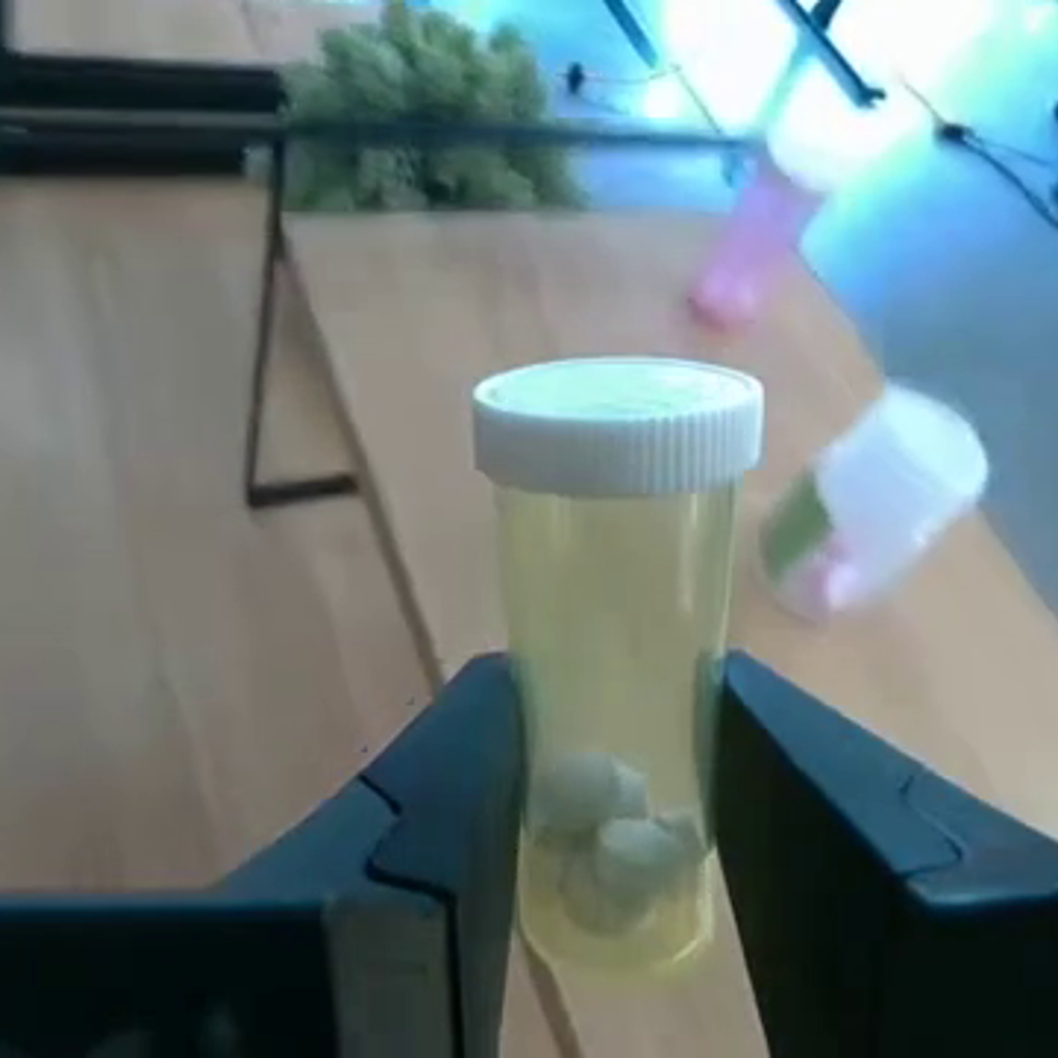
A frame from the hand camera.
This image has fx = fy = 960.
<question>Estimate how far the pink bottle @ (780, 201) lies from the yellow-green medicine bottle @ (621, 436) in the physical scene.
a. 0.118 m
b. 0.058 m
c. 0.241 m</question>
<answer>c</answer>
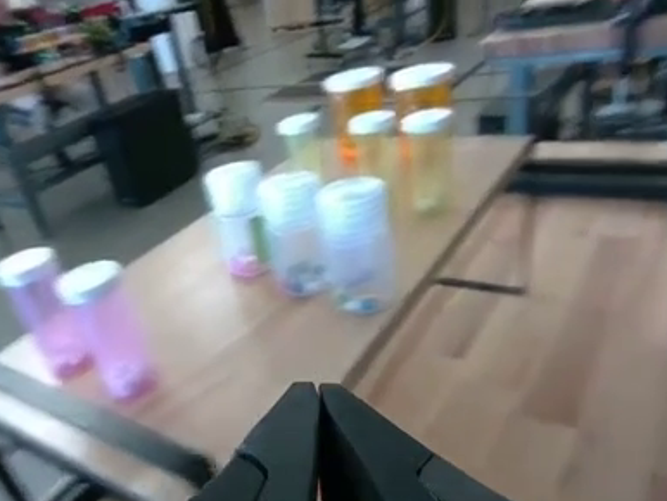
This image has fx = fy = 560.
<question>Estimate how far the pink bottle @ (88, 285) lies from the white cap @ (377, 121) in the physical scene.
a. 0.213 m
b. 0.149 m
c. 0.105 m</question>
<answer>a</answer>
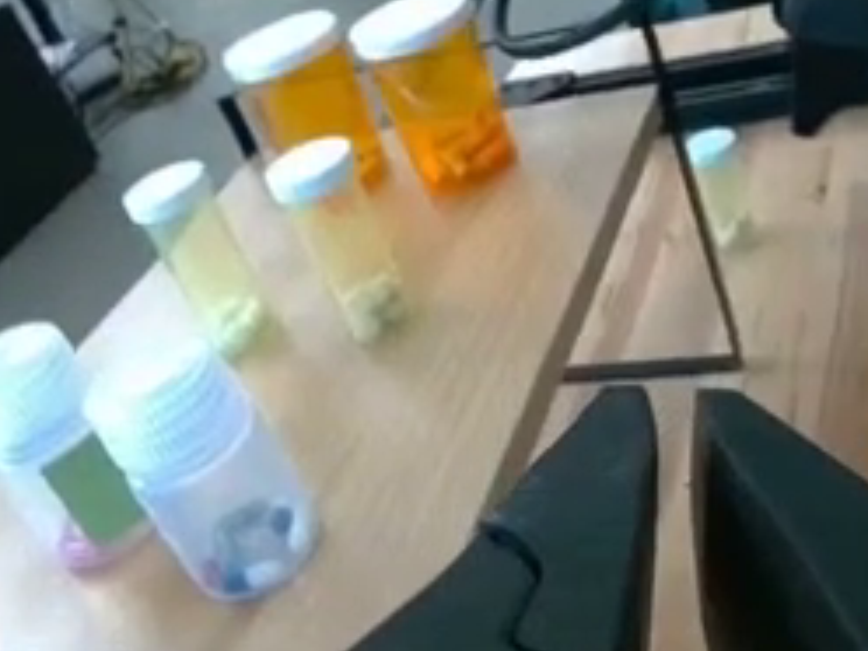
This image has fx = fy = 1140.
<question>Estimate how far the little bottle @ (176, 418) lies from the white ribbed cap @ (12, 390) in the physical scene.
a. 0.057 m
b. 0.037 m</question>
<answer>a</answer>
